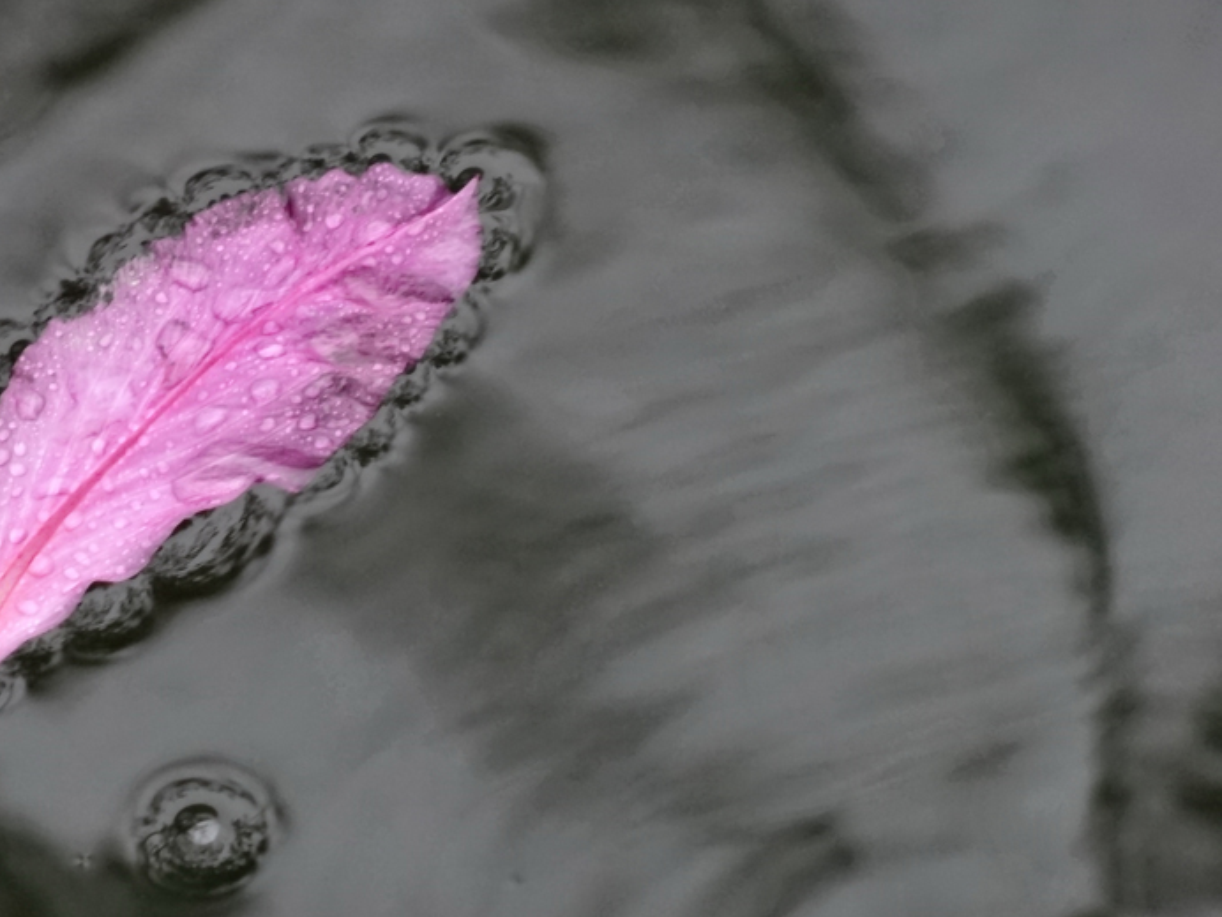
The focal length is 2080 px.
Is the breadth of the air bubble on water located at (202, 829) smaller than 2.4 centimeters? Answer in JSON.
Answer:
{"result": true}
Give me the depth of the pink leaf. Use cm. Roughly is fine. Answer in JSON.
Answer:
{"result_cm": 16}
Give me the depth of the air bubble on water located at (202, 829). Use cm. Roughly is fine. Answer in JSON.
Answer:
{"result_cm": 16}
